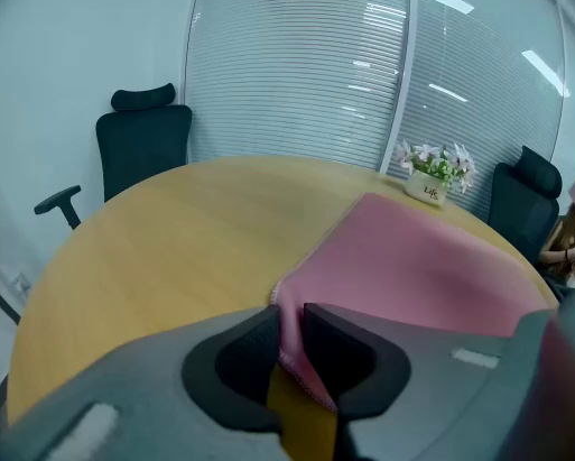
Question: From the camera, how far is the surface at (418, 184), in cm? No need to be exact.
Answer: 40 cm

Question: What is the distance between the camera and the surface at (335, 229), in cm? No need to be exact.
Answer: 23 cm

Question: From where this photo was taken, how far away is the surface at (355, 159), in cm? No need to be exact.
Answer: 70 cm

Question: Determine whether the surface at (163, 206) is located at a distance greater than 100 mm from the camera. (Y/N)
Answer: Y

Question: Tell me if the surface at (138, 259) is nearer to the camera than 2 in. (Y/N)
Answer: N

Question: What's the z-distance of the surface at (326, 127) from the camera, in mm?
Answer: 663 mm

